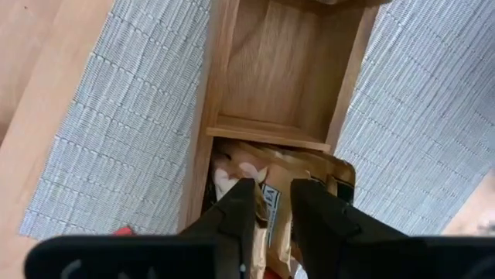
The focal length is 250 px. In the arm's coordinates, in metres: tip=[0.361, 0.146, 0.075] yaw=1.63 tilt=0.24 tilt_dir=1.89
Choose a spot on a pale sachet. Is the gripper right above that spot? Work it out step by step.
Pale sachet: at (298, 172)
Going straight down, the gripper lands at: (268, 178)
Offset right in the picture ≈ 0.014 m
Offset up in the picture ≈ 0.002 m
Picture right, in the arm's axes = (cos(yaw), sin(yaw)) = (cos(1.63), sin(1.63)) = (-0.059, 0.998)
Picture up, in the arm's axes = (-sin(yaw), cos(yaw)) = (-0.998, -0.059)
Move = offset right · picture right + offset up · picture up = 0.014 · (-0.059, 0.998) + 0.002 · (-0.998, -0.059) = (-0.003, 0.014) m
Target = tip + move = (0.361, 0.146) + (-0.003, 0.014) = (0.358, 0.160) m
Length of the move = √((-0.003)² + 0.014²) = 0.014 m
Lined up (within 0.02 m)? 0.014 < 0.02, so yes
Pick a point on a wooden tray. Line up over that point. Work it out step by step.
Wooden tray: at (278, 70)
Going straight down, the gripper lands at: (268, 178)
Offset right in the picture ≈ 0.024 m
Offset up in the picture ≈ 0.046 m
Picture right, in the arm's axes = (cos(yaw), sin(yaw)) = (cos(1.63), sin(1.63)) = (-0.059, 0.998)
Picture up, in the arm's axes = (-sin(yaw), cos(yaw)) = (-0.998, -0.059)
Move = offset right · picture right + offset up · picture up = 0.024 · (-0.059, 0.998) + 0.046 · (-0.998, -0.059) = (-0.047, 0.021) m
Target = tip + move = (0.361, 0.146) + (-0.047, 0.021) = (0.314, 0.167) m
Length of the move = √((-0.047)² + 0.021²) = 0.051 m
Lined up to begin with (within 0.02 m)? 0.051 ≥ 0.02, so no
